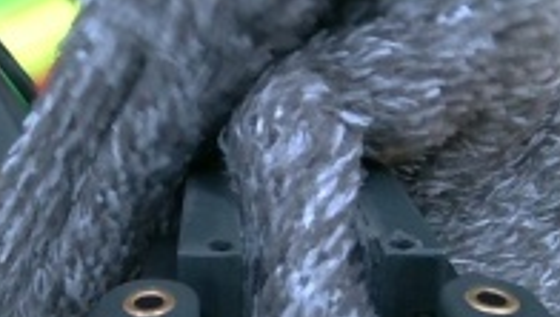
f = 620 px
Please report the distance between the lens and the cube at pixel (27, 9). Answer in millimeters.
~121 mm

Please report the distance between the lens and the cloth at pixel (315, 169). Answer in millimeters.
~83 mm

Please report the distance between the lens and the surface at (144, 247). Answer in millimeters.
~91 mm

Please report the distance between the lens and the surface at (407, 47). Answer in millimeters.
~91 mm

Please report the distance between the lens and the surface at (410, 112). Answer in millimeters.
~91 mm

